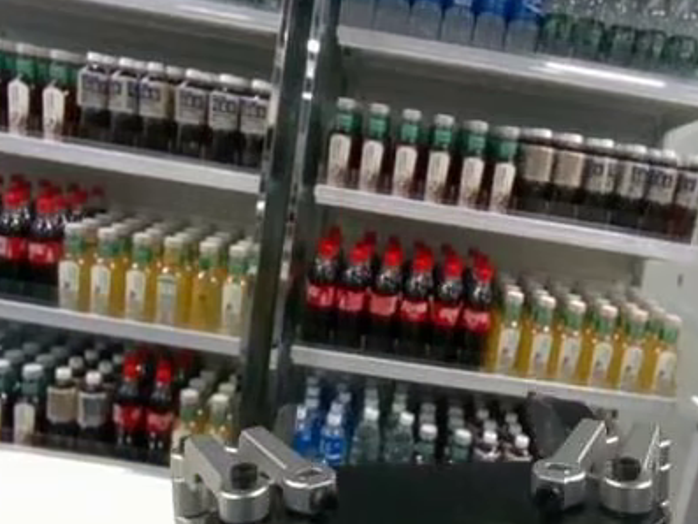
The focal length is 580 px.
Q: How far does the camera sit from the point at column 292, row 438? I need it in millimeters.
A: Roughly 1326 mm
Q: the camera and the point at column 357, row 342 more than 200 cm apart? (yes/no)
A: No
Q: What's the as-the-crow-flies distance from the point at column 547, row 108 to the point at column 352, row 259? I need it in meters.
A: Roughly 0.690 m
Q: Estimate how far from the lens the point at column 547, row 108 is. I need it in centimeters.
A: Roughly 150.4 cm
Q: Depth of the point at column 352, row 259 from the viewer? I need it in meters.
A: Roughly 1.298 m
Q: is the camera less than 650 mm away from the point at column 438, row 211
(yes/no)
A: No
